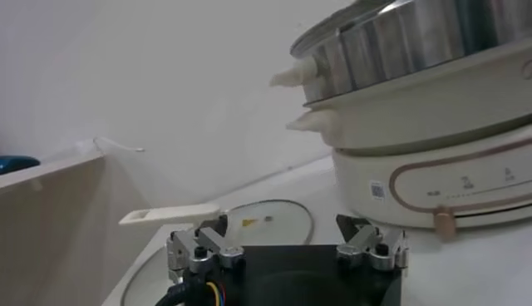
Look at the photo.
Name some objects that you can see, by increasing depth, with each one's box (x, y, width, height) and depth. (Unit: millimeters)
1. white electric cooking pot: [271, 0, 261, 232], 225 mm
2. metal steamer pot: [272, 0, 260, 155], 237 mm
3. blue object: [0, 155, 41, 20], 496 mm

